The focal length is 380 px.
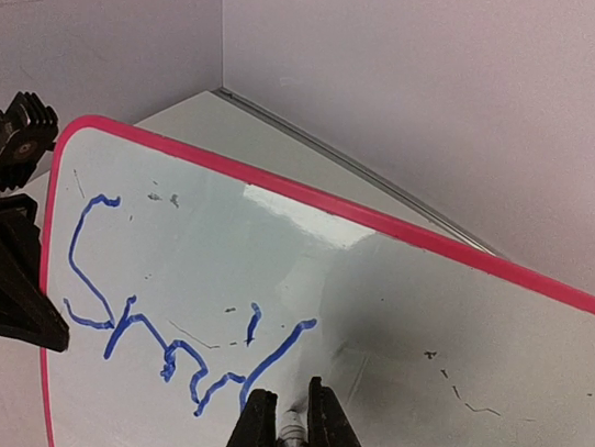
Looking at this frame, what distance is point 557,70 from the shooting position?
1.048 ft

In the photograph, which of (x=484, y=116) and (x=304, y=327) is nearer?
(x=304, y=327)

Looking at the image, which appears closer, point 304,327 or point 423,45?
point 304,327

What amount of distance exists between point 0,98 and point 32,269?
391mm

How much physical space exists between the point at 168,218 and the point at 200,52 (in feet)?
1.960

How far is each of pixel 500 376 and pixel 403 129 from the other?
441mm

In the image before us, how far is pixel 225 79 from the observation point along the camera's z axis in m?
0.714

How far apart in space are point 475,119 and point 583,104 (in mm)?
140

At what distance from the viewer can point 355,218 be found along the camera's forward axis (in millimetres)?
122

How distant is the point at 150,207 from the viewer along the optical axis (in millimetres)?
144

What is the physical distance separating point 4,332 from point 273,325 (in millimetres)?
168

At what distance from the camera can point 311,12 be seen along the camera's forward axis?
1.634ft

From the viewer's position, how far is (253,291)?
0.137 meters

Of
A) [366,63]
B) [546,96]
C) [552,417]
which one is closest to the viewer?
[552,417]

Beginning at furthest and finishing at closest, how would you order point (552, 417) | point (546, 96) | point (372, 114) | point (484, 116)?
point (372, 114)
point (484, 116)
point (546, 96)
point (552, 417)

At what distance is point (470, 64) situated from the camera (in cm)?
38.9

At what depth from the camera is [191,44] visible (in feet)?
1.992

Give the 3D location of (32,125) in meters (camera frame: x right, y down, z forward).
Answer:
(-0.129, -0.047, 0.149)

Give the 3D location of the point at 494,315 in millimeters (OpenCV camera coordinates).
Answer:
(67, 31, 114)

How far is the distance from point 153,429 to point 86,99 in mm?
524

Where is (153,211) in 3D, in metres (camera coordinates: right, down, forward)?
(-0.058, -0.005, 0.144)

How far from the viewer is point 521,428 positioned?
0.115 metres

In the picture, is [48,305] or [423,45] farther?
[423,45]
